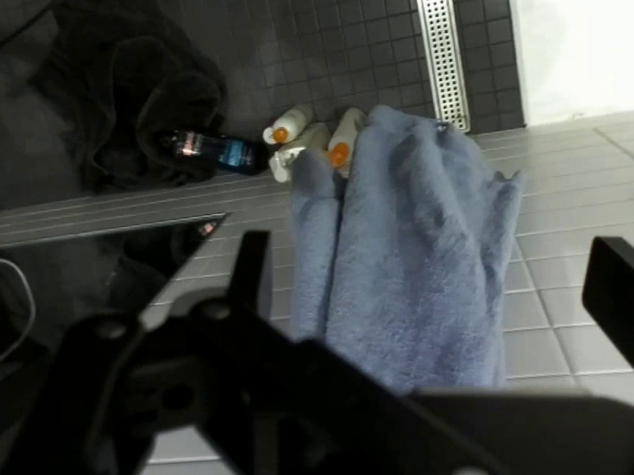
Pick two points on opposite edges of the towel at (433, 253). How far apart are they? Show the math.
Real span ≈ 19.8 cm
Opposite edges: (296, 240), (508, 261)
Span in pixels = √((508 - 296)² + (261 - 240)²) = 213 px
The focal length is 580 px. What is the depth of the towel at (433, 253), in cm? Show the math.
Distance from the camera = focal length × real span / span in pixels = 580 × 19.8 / 213 = 53.9 cm
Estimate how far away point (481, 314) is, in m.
0.390
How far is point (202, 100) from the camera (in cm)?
138.3
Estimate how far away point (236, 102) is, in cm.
143.3
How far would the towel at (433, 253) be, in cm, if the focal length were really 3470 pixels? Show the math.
Distance from the camera = focal length × real span / span in pixels = 3470 × 19.8 / 213 = 322.6 cm
